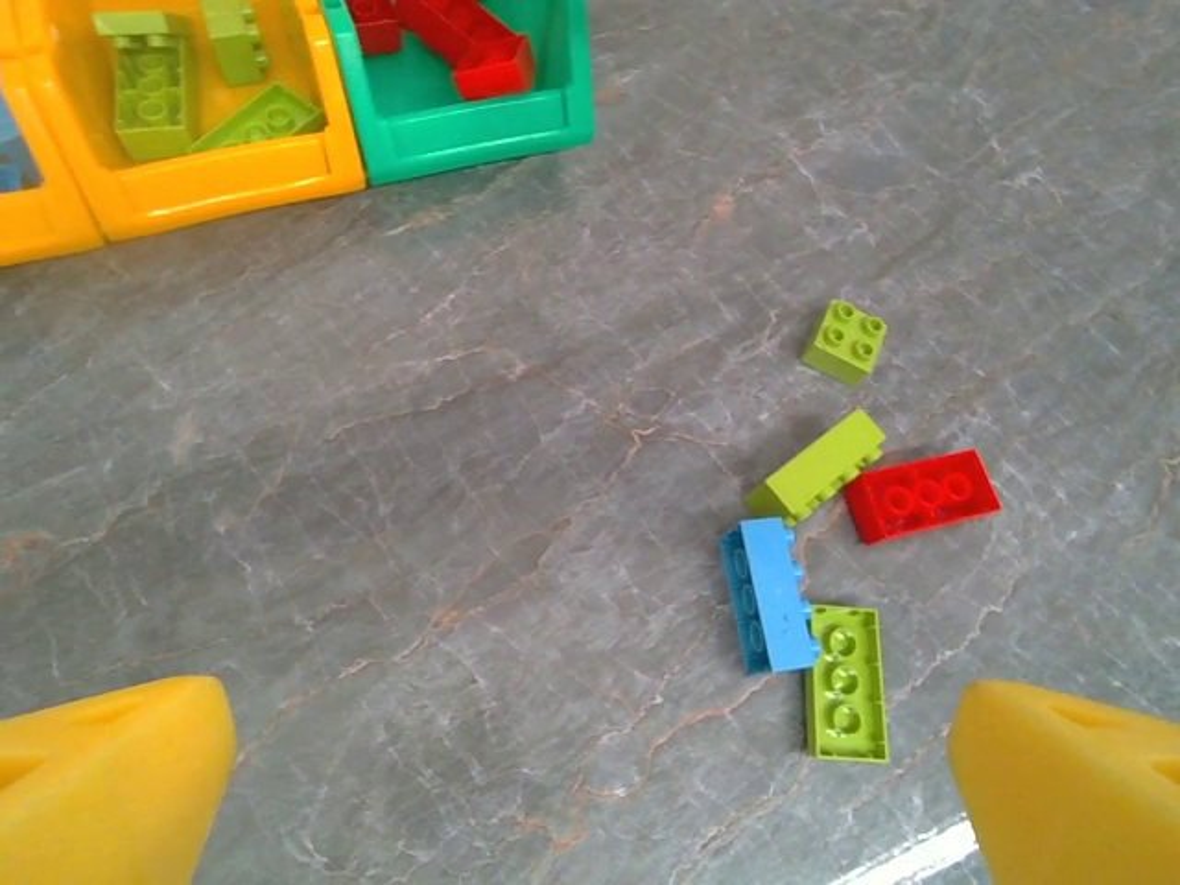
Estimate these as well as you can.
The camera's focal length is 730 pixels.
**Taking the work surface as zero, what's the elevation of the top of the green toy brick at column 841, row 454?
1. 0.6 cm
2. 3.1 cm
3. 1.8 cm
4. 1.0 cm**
2

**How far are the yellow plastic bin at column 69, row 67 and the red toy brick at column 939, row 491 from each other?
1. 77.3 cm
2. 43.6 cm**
2

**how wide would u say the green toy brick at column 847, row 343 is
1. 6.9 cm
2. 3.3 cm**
2

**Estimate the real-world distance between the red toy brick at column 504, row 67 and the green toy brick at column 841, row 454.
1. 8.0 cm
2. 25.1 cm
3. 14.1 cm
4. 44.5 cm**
2

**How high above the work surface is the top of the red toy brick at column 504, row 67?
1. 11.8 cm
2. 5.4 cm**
2

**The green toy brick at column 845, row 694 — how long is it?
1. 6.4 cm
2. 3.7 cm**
1

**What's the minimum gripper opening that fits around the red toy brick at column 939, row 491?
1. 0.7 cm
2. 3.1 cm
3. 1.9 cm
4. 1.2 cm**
2

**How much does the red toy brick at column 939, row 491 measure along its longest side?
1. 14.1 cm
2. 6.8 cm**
2

